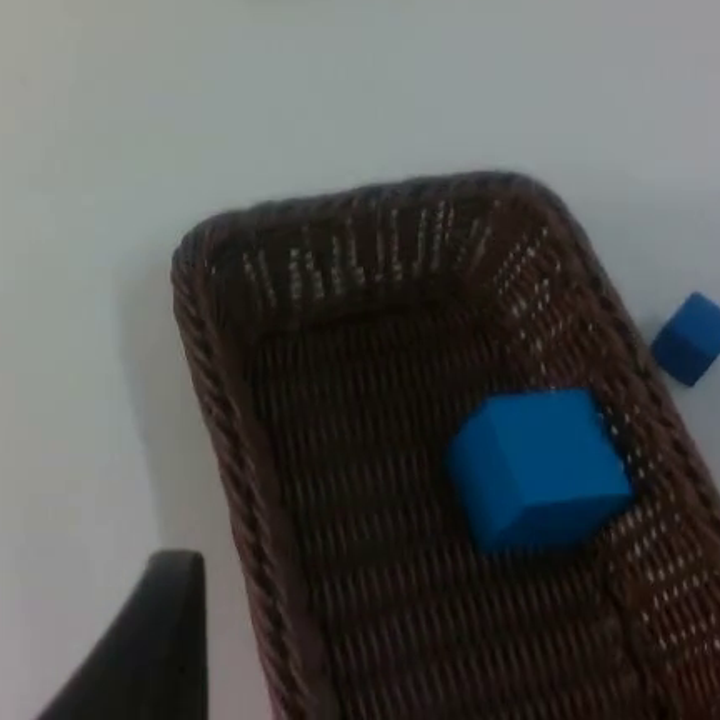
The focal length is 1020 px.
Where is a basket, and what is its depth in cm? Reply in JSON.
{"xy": [214, 389], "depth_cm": 42.1}
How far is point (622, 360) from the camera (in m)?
0.44
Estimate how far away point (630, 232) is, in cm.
57.5
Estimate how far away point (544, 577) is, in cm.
44.9
